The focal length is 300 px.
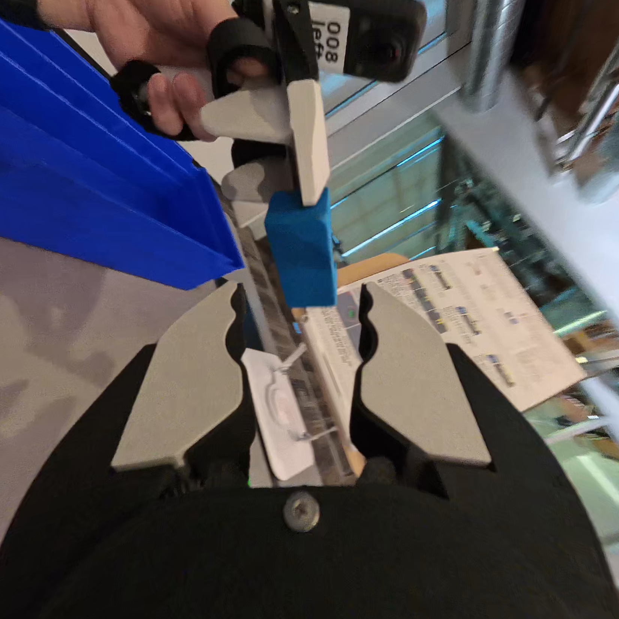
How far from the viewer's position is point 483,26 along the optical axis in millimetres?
2302

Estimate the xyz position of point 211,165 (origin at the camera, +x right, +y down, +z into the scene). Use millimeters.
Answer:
(-1045, -1530, 3136)

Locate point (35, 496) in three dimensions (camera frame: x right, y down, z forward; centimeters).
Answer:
(-5.1, 3.4, 5.6)

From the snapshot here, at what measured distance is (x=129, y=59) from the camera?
0.173 meters

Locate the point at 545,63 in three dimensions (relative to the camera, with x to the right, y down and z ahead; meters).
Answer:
(2.247, -2.357, 2.841)

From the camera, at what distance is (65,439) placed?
0.066 metres

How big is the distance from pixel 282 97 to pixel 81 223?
0.235 meters

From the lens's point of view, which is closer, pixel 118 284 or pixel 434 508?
pixel 434 508

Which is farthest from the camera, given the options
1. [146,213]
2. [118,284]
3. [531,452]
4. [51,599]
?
[146,213]

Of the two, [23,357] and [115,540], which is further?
[23,357]

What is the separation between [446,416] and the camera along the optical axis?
0.072 meters

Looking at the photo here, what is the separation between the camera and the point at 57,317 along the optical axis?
0.273m

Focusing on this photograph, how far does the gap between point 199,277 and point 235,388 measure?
1.334 feet

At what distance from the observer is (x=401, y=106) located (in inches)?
123.80

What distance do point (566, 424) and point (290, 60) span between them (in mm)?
4500

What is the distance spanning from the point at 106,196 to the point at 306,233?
213mm

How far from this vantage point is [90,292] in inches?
12.46

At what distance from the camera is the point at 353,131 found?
3284mm

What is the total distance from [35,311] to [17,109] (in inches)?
10.03

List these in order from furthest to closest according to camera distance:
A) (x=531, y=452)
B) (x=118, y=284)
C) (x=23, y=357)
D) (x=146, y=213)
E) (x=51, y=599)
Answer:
(x=146, y=213), (x=118, y=284), (x=23, y=357), (x=531, y=452), (x=51, y=599)

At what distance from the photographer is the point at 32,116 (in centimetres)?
34.0

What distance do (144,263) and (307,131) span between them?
0.308m
